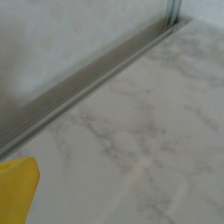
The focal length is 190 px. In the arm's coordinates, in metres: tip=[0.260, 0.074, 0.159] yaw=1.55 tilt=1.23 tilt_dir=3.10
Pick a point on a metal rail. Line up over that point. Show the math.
Metal rail: pixel (88, 85)
Where the gripper would land: (123, 222)
Error right in the image: about -0.079 m
Error up in the image: about 0.238 m
Image right, in the arm's axes = (cos(yaw), sin(yaw)) = (cos(1.55), sin(1.55)) = (0.021, 1.000)
Image up, in the arm's axes = (-sin(yaw), cos(yaw)) = (-1.000, 0.021)
Move = error right * image right + error up * image up = -0.079 * (0.021, 1.000) + 0.238 * (-1.000, 0.021) = (-0.240, -0.074) m
Target = tip + move = (0.260, 0.074) + (-0.240, -0.074) = (0.020, 0.000) m
Length of the move = sqrt((-0.240)^2 + (-0.074)^2) = 0.251 m
Lined up before the move (within 0.02 m)? 0.251 >= 0.02, so no
